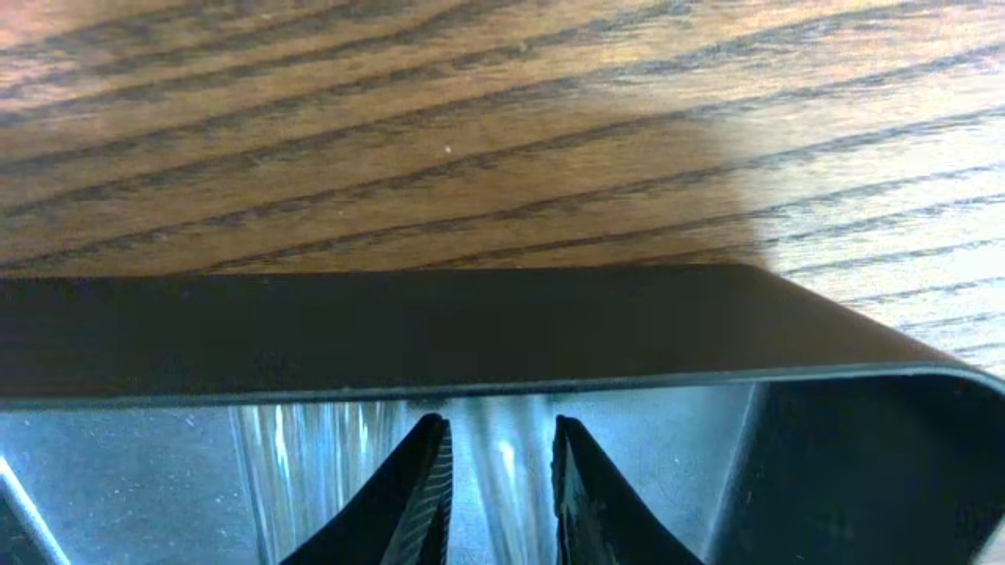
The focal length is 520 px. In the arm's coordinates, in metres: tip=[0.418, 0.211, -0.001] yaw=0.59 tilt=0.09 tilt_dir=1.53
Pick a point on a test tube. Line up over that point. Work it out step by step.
Test tube: at (506, 477)
Where the gripper would land: (499, 418)
Gap right in the image ≈ 0.002 m
Gap up in the image ≈ -0.017 m
Image right, in the arm's axes = (cos(yaw), sin(yaw)) = (cos(0.59), sin(0.59)) = (0.831, 0.556)
Image up, in the arm's axes = (-sin(yaw), cos(yaw)) = (-0.556, 0.831)
Move = gap right × image right + gap up × image up = 0.002 × (0.831, 0.556) + (-0.017) × (-0.556, 0.831) = (0.011, -0.013) m
Goal = tip + move = (0.418, 0.211) + (0.011, -0.013) = (0.429, 0.198) m
Length of the move = √(0.011² + (-0.013)²) = 0.017 m
Lined up before the move (within 0.02 m)? 0.017 < 0.02, so yes
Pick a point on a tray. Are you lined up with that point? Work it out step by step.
Tray: at (473, 336)
Where the gripper would land: (499, 418)
Gap right in the image ≈ -0.005 m
Gap up in the image ≈ 0.036 m
Image right, in the arm's axes = (cos(yaw), sin(yaw)) = (cos(0.59), sin(0.59)) = (0.831, 0.556)
Image up, in the arm's axes = (-sin(yaw), cos(yaw)) = (-0.556, 0.831)
Move = gap right × image right + gap up × image up = -0.005 × (0.831, 0.556) + 0.036 × (-0.556, 0.831) = (-0.024, 0.027) m
Goal = tip + move = (0.418, 0.211) + (-0.024, 0.027) = (0.394, 0.238) m
Length of the move = √((-0.024)² + 0.027²) = 0.036 m
Lined up (within 0.02 m)? 0.036 ≥ 0.02, so no
